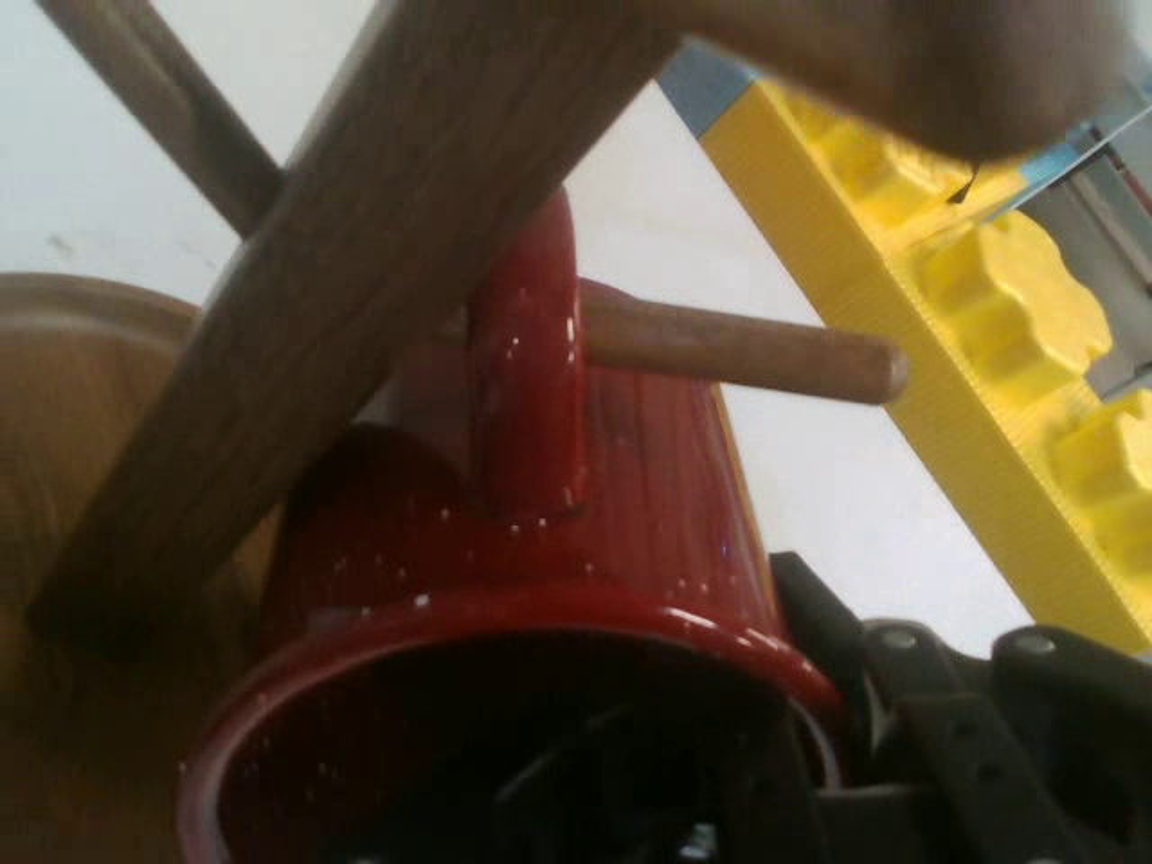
how long is the peg actually, not in the image Answer: Around 0.042 m.
